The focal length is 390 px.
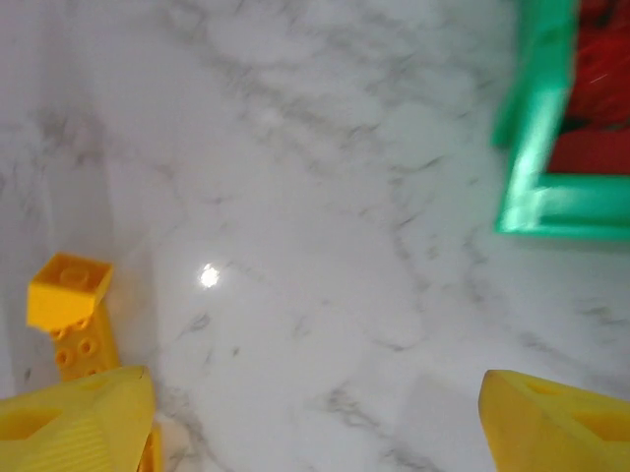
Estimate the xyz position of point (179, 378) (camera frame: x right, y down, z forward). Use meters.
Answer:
(-0.075, 0.077, 0.213)

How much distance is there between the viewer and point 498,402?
0.09 metres

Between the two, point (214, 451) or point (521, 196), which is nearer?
point (521, 196)

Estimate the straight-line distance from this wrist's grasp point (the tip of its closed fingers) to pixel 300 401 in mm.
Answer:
114

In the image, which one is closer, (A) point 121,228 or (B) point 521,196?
(B) point 521,196

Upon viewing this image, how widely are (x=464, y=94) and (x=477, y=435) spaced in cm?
17.2

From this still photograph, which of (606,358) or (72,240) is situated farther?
(72,240)

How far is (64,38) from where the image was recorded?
27.9 centimetres

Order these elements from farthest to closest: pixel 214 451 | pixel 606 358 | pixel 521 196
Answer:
pixel 214 451 > pixel 606 358 > pixel 521 196

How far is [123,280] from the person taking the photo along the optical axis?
232 millimetres

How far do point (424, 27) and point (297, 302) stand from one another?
173 millimetres

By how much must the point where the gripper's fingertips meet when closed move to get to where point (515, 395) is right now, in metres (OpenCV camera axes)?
(0.040, -0.004, -0.015)

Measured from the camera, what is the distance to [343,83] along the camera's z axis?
0.23 m

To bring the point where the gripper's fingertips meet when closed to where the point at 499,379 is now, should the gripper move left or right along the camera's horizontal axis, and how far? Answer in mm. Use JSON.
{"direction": "right", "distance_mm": 40}

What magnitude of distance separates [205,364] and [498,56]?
232 mm

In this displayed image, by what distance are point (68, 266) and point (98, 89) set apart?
0.13m

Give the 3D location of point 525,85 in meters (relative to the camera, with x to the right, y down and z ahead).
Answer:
(0.078, -0.057, 0.142)

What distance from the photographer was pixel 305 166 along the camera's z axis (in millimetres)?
221

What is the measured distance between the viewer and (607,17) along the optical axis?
17.8 cm

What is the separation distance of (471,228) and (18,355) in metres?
0.28

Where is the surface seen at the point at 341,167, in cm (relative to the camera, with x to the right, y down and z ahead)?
(1.5, -4.0, 21.6)

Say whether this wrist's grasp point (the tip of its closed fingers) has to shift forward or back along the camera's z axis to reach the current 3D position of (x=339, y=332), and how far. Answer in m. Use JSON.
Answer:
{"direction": "forward", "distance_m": 0.106}

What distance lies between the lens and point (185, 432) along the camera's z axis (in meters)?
0.21

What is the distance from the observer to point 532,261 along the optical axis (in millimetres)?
187

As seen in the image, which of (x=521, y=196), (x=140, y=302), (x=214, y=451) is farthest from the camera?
(x=140, y=302)

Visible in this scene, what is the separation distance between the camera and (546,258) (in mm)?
186

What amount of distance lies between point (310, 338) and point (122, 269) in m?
0.12
